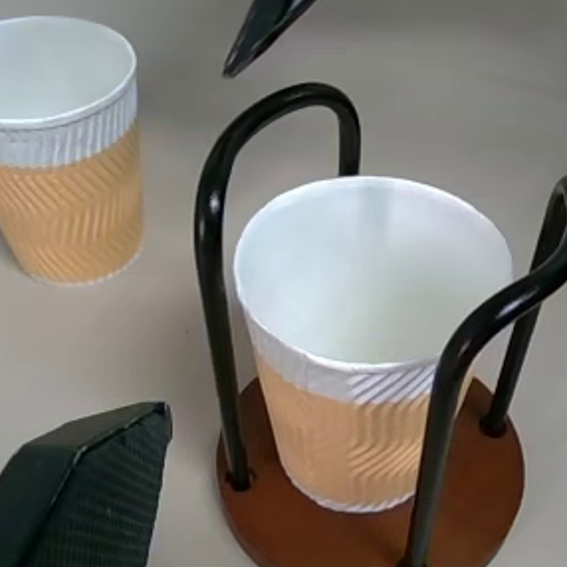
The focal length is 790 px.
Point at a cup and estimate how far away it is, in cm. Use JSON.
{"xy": [36, 92], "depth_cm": 31.0}
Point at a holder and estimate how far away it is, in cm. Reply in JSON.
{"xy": [336, 558], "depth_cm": 24.7}
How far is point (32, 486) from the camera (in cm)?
7.3
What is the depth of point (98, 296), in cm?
32.1
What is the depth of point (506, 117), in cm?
40.7
